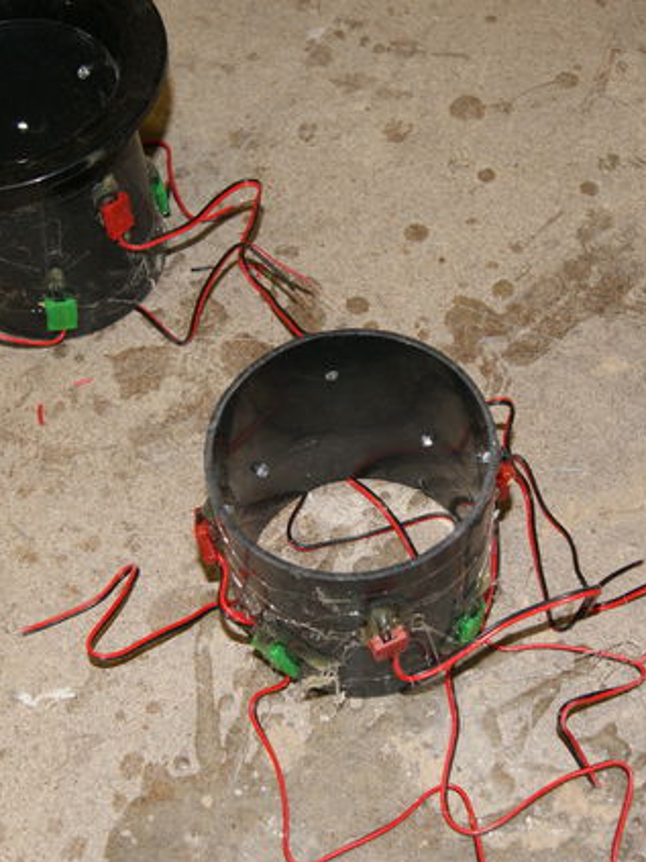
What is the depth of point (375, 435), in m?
0.45
